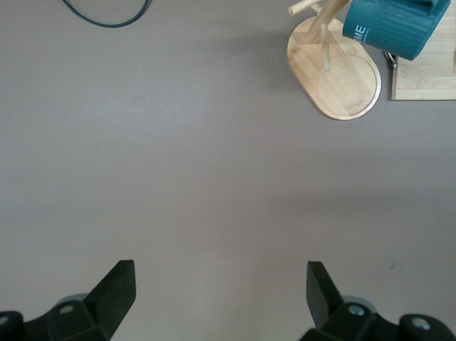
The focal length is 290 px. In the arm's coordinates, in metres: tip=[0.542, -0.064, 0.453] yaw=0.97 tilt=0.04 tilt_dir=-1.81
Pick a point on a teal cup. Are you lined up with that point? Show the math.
Teal cup: at (394, 19)
Where the gripper would land: (242, 176)
Error right in the picture ≈ 0.187 m
Error up in the picture ≈ 0.215 m
Picture right, in the arm's axes = (cos(yaw), sin(yaw)) = (cos(0.97), sin(0.97)) = (0.565, 0.825)
Picture up, in the arm's axes = (-sin(yaw), cos(yaw)) = (-0.825, 0.565)
Move = error right · picture right + error up · picture up = 0.187 · (0.565, 0.825) + 0.215 · (-0.825, 0.565) = (-0.072, 0.276) m
Target = tip + move = (0.542, -0.064) + (-0.072, 0.276) = (0.470, 0.212) m
Length of the move = √((-0.072)² + 0.276²) = 0.285 m
Lined up (within 0.02 m)? 0.285 ≥ 0.02, so no
